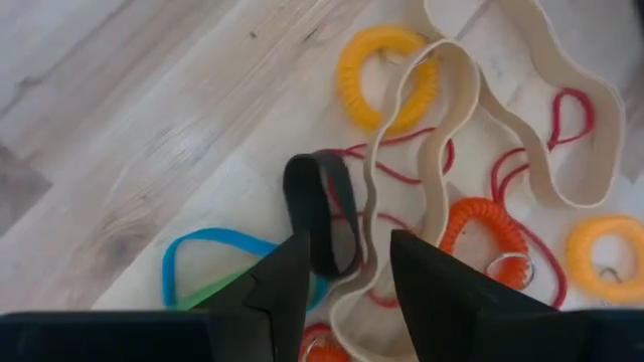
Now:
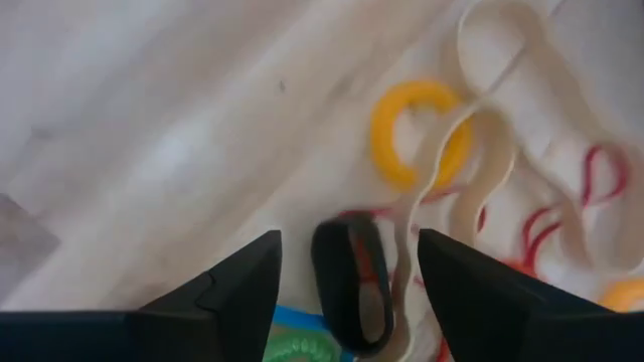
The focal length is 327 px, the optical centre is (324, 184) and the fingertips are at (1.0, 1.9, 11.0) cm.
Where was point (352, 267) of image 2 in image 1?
[324, 204]
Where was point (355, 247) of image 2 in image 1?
[325, 184]
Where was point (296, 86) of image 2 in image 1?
[266, 36]
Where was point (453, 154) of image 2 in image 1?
[419, 97]
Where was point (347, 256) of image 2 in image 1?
[319, 193]
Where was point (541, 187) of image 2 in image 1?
[509, 130]
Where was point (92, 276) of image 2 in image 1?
[81, 214]
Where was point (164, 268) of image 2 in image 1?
[147, 207]
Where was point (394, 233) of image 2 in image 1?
[363, 171]
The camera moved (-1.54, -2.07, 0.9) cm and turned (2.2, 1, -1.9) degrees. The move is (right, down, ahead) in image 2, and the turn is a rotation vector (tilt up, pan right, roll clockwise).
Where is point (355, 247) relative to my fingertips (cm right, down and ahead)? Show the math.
Match in image 1: (325, 184)
Lens distortion: small
Without the rotation = (325, 184) rotated by (-2.2, -1, 1.9) degrees = (319, 196)
Disparity in y = 196 - 247 = -51 px
Pixels from centre = 196 - 184 = 12 px
Depth = (focal length × move down - pixels from centre × move ahead) / disparity = (327 × (-2.07) - 12 × 0.9) / (-51) = (-676.89 - 10.8) / (-51) = -687.69 / (-51) = 13.5 cm
Right of the camera = (x - centre x) × depth / focal length = (355 - 324) × 13.5 / 327 = 1.3 cm
Down from the camera = (y - centre y) × depth / focal length = (247 - 184) × 13.5 / 327 = 2.6 cm
From the fingertips = (right, down, depth) - fingertips = (1.3, 2.6, 13.5) - (1.0, 1.9, 11.0) = (0.3, 0.7, 2.5) cm
Between the fingers? no
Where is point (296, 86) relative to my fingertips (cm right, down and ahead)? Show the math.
Match in image 1: (266, 36)
Lens distortion: small
Without the rotation = (266, 36) rotated by (-2.2, -1, 1.9) degrees = (266, 49)
Disparity in y = 49 - 86 = -37 px
Pixels from centre = 49 - 184 = -135 px
Depth = (focal length × move down - pixels from centre × move ahead) / disparity = (327 × (-2.07) - (-135) × 0.9) / (-37) = (-676.89 - (-121.5)) / (-37) = -555.39 / (-37) = 15.0 cm
Right of the camera = (x - centre x) × depth / focal length = (296 - 324) × 15.0 / 327 = -1.3 cm
Down from the camera = (y - centre y) × depth / focal length = (86 - 184) × 15.0 / 327 = -4.5 cm
From the fingertips = (right, down, depth) - fingertips = (-1.3, -4.5, 15.0) - (1.0, 1.9, 11.0) = (-2.3, -6.4, 4.0) cm
Between the fingers? no
